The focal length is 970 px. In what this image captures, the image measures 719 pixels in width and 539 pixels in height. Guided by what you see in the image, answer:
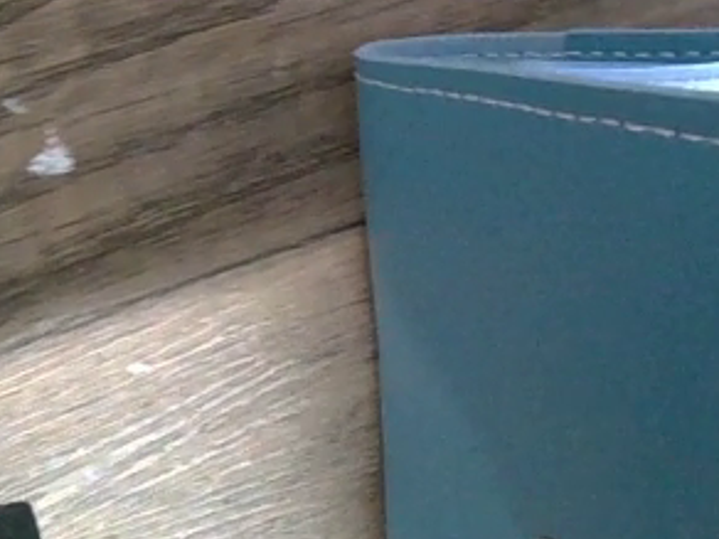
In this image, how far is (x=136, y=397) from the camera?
0.434 feet

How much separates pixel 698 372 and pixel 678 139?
0.02 m

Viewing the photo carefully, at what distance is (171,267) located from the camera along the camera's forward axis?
12.9 cm

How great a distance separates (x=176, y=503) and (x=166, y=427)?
0.01 meters

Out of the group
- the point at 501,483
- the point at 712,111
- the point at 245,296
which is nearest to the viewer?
the point at 712,111

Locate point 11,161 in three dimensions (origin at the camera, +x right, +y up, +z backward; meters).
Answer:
(-0.043, 0.013, -0.118)

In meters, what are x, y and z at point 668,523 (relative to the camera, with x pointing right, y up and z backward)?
(0.027, -0.022, -0.086)

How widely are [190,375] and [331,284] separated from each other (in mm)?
23

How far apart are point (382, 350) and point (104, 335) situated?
0.04 m

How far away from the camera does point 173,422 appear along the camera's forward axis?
0.14 meters

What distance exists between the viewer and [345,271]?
13.8 centimetres

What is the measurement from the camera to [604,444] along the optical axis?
0.302 feet

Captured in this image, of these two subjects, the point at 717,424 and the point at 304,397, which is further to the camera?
the point at 304,397

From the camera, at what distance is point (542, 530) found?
0.345 feet

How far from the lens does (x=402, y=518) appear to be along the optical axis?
0.14 meters

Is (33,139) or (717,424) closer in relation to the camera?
(717,424)

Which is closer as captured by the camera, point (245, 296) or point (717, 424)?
point (717, 424)

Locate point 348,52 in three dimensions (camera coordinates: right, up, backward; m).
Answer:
(-0.001, 0.029, -0.129)

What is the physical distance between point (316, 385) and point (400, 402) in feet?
0.05

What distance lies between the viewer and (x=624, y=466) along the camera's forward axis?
0.09m

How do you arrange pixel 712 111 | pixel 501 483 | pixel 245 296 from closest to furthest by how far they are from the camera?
pixel 712 111 → pixel 501 483 → pixel 245 296

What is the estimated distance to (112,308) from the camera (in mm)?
128
